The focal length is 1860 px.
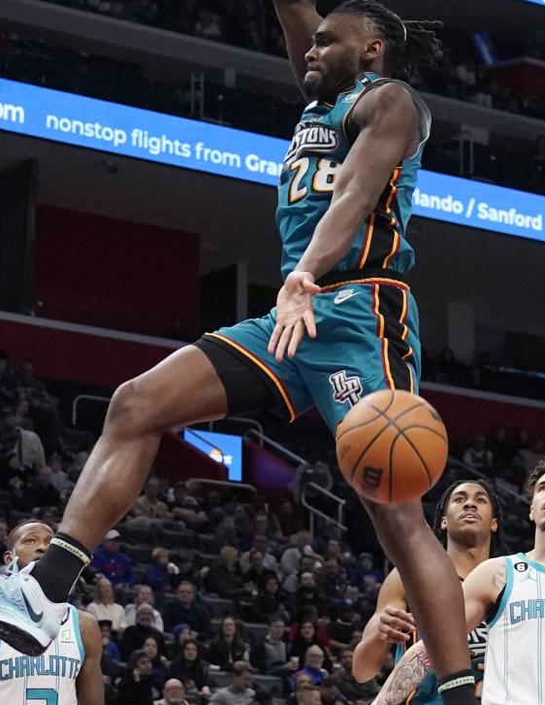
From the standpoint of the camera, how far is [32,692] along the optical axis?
7326 millimetres

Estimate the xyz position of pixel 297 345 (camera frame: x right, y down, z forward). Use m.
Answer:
(0.07, -0.02, 5.13)

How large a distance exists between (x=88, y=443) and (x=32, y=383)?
101 cm

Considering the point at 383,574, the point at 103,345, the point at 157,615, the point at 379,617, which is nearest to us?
the point at 379,617

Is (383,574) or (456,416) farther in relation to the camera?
(456,416)

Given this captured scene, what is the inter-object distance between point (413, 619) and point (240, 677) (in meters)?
9.90

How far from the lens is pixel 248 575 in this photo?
1946 centimetres

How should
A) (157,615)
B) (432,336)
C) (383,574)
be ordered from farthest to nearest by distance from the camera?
(432,336)
(383,574)
(157,615)

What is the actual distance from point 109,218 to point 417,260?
193 inches

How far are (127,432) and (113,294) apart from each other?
23.0 meters

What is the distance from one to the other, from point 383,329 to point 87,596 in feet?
37.8

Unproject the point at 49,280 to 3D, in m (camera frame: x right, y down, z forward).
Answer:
(-3.31, -1.08, 27.80)

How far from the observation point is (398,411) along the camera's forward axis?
506 cm

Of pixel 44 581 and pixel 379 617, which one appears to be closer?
pixel 44 581

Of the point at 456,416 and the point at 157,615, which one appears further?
the point at 456,416

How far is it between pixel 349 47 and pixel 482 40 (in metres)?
26.6

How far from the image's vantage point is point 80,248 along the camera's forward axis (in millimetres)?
28269

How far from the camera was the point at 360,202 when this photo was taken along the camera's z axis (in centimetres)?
534

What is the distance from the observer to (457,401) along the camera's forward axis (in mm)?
28502

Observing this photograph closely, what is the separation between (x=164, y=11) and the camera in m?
27.2

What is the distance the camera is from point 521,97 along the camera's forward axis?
3079 cm

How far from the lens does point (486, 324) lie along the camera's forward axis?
3291 cm

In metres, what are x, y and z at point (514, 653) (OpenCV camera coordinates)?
(0.87, 1.07, 6.64)
